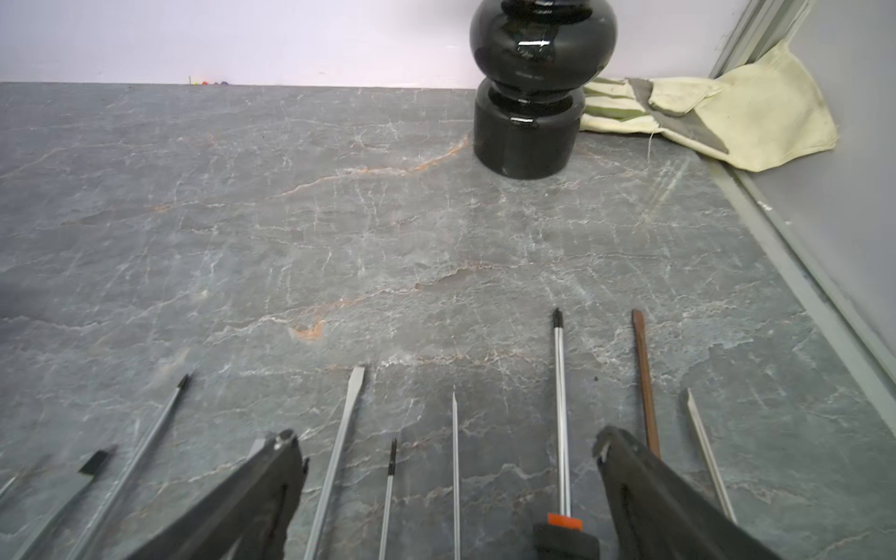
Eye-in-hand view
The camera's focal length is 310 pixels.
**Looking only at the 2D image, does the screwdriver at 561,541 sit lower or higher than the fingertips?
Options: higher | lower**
lower

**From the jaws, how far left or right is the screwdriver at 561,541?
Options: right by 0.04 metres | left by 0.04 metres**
right by 0.04 metres

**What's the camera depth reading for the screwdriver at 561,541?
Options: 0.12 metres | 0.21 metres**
0.12 metres

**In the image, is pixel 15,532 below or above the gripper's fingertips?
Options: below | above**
below

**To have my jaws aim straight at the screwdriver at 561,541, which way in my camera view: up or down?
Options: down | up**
down

